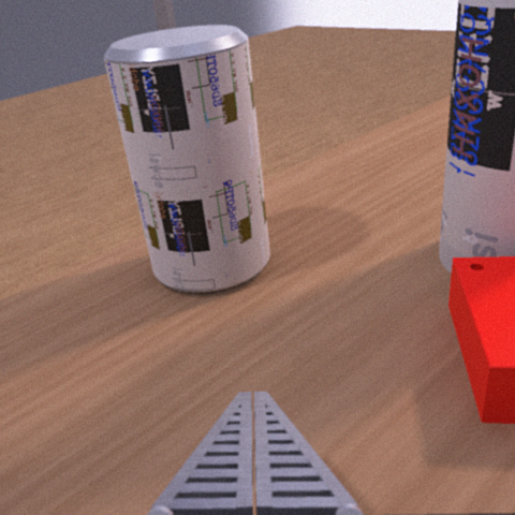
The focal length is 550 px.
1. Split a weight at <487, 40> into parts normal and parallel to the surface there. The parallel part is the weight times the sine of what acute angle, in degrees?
90
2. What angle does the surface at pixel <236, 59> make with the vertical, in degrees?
0
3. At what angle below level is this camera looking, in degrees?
30
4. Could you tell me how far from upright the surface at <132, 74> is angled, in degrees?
0
